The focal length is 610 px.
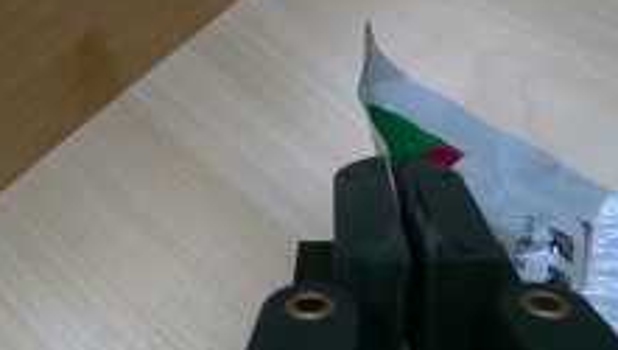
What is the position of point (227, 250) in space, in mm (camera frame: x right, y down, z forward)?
(-18, 17, 138)

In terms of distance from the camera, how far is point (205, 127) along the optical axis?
0.501 feet

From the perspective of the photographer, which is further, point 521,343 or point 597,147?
point 597,147

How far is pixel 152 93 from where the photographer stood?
0.518ft

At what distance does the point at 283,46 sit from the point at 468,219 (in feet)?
0.30

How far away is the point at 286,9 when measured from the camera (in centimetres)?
16.7

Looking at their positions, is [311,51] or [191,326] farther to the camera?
[311,51]

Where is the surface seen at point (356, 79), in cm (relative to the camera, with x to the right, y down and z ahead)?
(1.3, -2.5, 15.6)

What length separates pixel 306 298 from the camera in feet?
0.24

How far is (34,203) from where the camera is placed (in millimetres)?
147

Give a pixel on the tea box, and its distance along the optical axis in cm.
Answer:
(1, 43), 12.3 cm

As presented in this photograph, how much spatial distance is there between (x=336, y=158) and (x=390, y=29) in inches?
1.63

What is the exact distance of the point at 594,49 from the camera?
0.16 m

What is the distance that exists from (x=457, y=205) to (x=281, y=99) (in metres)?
0.08

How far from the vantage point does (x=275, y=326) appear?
6.7 cm

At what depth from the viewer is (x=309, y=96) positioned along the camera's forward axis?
15.5cm

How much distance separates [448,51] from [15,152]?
10.9 cm

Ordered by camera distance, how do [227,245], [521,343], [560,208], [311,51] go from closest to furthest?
[521,343]
[560,208]
[227,245]
[311,51]

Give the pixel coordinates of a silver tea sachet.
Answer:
(529, 211)
